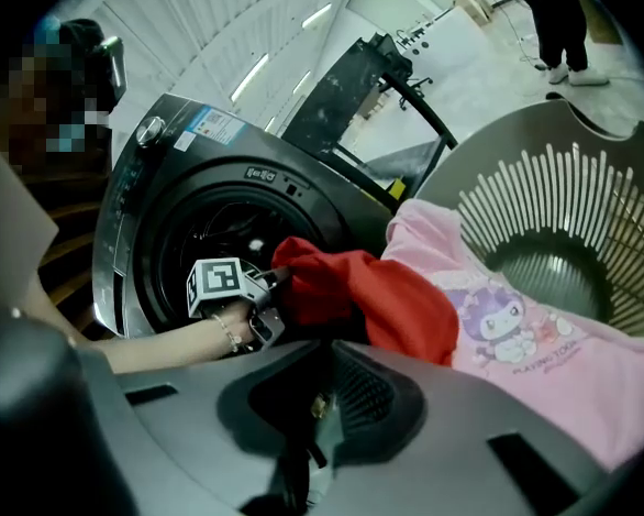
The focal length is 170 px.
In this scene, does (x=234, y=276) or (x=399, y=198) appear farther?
(x=399, y=198)

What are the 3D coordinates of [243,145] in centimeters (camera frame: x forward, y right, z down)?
(26.0, -14.9, -20.8)

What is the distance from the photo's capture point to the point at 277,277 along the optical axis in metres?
0.291

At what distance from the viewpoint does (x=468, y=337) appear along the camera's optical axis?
0.140 meters

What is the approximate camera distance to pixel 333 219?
35.2 centimetres

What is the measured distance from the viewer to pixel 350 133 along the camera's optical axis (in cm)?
338.7

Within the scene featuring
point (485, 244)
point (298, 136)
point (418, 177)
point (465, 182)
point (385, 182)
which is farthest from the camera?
point (385, 182)

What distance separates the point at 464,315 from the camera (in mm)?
155

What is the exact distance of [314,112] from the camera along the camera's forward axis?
39.5cm

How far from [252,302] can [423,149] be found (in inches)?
34.92

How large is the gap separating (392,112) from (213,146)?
3.424 meters

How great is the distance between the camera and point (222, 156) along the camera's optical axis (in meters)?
0.251

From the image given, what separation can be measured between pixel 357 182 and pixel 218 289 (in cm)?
51.1

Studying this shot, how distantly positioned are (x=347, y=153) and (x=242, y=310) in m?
1.514

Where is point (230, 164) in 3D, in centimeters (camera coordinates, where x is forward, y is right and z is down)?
(26.6, -17.3, -17.3)

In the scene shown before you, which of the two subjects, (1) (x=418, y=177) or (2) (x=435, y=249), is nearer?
(2) (x=435, y=249)

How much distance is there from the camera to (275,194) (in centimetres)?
30.9

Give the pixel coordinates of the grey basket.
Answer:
(569, 223)
